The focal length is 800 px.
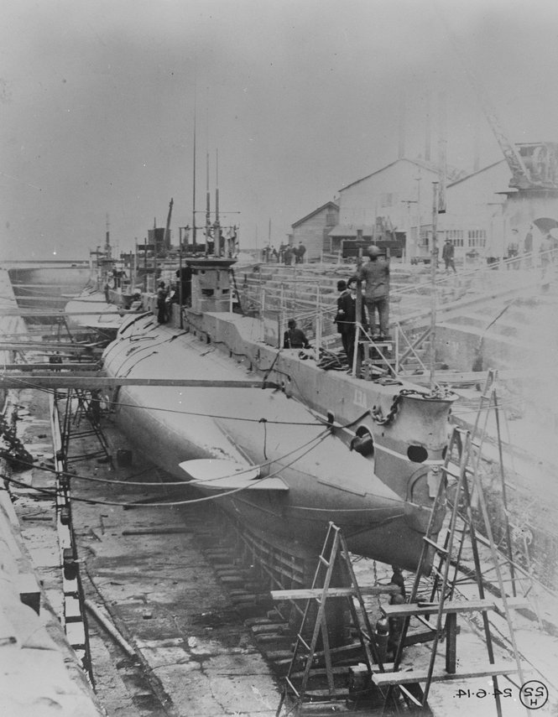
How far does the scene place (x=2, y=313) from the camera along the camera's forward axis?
87.0 ft

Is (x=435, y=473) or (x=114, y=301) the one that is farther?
(x=114, y=301)

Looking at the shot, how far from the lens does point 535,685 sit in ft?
33.8

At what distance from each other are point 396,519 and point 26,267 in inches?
2567

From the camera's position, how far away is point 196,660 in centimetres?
1101

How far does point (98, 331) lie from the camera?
1081 inches

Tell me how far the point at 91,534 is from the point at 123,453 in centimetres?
429

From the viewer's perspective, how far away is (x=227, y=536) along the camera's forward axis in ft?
49.2

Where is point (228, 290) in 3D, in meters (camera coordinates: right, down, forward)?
(-1.30, -1.76, 20.62)

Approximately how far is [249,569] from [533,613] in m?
4.68

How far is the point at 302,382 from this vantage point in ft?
45.2

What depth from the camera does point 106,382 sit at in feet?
43.5

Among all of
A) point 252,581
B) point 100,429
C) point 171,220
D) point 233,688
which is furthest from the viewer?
point 171,220

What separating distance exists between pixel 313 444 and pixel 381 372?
152 cm

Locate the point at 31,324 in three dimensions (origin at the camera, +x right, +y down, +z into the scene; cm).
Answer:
(-1524, -207, 4903)

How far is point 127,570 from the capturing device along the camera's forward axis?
14031 mm

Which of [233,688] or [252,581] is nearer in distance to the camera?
[233,688]

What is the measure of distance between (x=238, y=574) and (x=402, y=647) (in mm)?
4737

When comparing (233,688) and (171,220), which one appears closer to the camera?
(233,688)

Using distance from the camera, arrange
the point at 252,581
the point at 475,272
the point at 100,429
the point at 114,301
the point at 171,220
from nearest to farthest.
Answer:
the point at 252,581 → the point at 100,429 → the point at 475,272 → the point at 171,220 → the point at 114,301

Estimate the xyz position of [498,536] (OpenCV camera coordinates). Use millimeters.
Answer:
(4306, 3484, 15602)

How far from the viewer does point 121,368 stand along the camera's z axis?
21.4 m

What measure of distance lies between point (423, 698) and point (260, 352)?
8136mm
